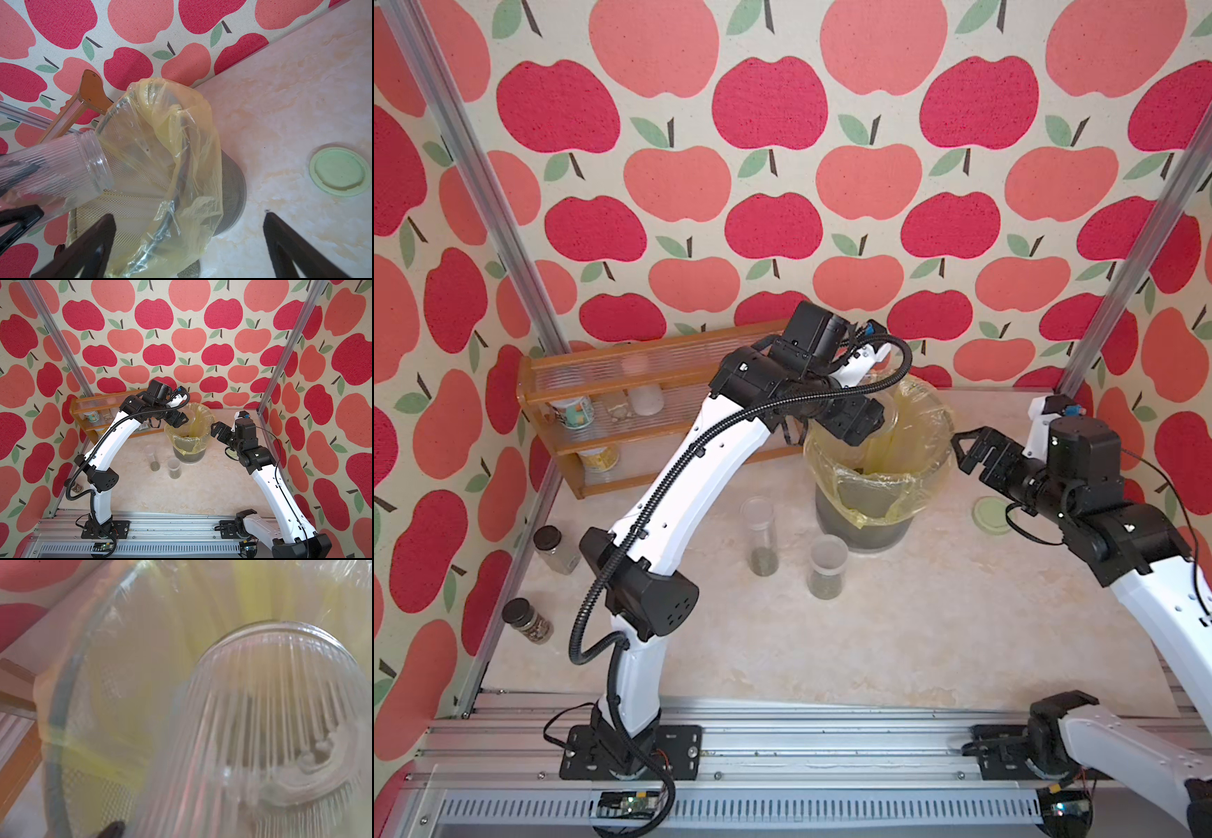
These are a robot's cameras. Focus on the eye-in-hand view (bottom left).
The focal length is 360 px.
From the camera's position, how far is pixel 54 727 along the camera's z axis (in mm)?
188

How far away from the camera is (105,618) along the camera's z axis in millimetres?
195

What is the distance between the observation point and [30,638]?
21.00 inches

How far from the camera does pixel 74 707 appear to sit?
0.629 ft

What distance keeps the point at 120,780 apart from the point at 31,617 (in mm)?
406

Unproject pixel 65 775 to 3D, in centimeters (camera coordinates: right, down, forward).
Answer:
(-4.9, 2.9, 18.7)

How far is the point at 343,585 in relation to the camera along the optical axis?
18.8 cm

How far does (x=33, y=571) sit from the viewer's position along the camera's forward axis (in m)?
0.502

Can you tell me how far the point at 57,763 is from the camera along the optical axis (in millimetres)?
185

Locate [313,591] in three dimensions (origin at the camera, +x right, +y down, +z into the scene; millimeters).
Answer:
(75, -59, 196)

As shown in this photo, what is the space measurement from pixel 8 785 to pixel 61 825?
0.154 meters

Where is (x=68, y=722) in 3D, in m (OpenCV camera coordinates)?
(-0.050, 0.008, 0.190)

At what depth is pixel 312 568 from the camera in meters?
0.188

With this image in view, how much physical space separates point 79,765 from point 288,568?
0.142 m

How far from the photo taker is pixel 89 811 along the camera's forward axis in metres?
0.190
